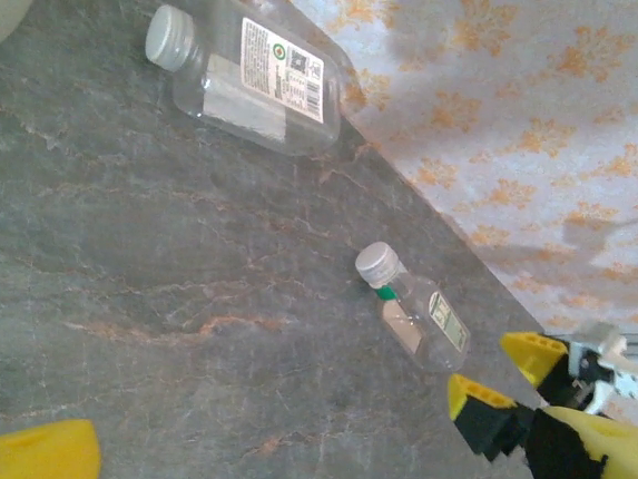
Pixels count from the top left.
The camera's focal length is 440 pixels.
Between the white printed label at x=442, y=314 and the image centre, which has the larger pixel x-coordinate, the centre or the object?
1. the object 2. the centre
1
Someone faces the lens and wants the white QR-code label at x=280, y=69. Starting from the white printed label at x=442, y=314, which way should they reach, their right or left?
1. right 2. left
1
